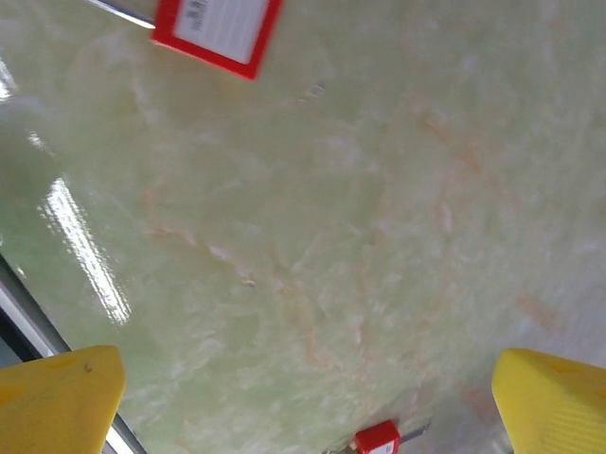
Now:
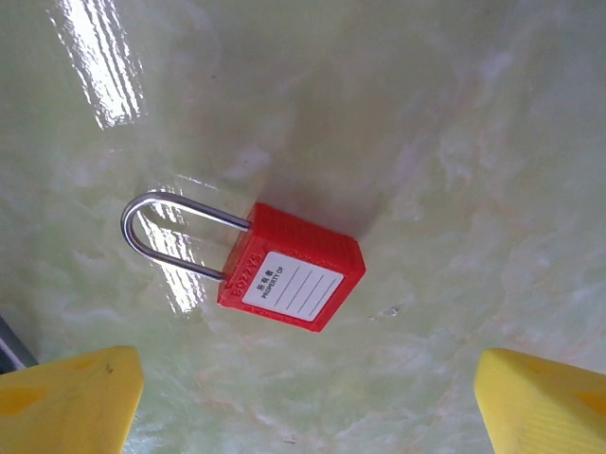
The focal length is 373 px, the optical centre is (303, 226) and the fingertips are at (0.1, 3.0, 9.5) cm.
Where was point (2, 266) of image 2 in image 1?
out of view
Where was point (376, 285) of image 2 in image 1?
[298, 54]
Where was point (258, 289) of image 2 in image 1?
[189, 18]
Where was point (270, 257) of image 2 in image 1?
out of view
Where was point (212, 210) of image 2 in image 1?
out of view
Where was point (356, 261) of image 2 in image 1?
out of view
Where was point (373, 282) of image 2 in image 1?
[295, 51]
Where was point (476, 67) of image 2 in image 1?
out of view
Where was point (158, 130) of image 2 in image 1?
out of view
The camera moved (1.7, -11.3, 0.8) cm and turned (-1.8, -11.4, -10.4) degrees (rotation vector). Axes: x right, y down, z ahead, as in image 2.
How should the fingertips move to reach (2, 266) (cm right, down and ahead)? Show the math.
In image 1: out of view, so can't triangulate
Estimated depth ≈ 14.8 cm
Right of the camera ≈ -12.1 cm
Down from the camera ≈ 1.6 cm
Offset = (right, down, depth) - fingertips = (-12.1, 1.6, 14.8) - (0.1, 3.0, 9.5) = (-12.2, -1.4, 5.3) cm
Is that point where the fingertips would close? no
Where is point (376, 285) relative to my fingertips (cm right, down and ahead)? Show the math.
In image 1: (298, 54)
Lens distortion: small
Without the rotation = (298, 54) rotated by (1.8, 11.4, 10.4) degrees = (407, 44)
Shift in y = 44 - 285 = -241 px
Pixels from centre = 44 - 226 = -182 px
Depth = (focal length · move down - pixels from centre · move ahead) / shift = (373 · (-11.3) - (-182) · 0.8) / (-241) = (-4214.9 - (-145.6)) / (-241) = -4069.3 / (-241) = 16.9 cm
Right of the camera = (x - centre x) · depth / focal length = (376 - 303) · 16.9 / 373 = 3.3 cm
Down from the camera = (y - centre y) · depth / focal length = (285 - 226) · 16.9 / 373 = 2.7 cm
Offset = (right, down, depth) - fingertips = (3.3, 2.7, 16.9) - (0.1, 3.0, 9.5) = (3.2, -0.3, 7.4) cm
Is that point where the fingertips would close? no
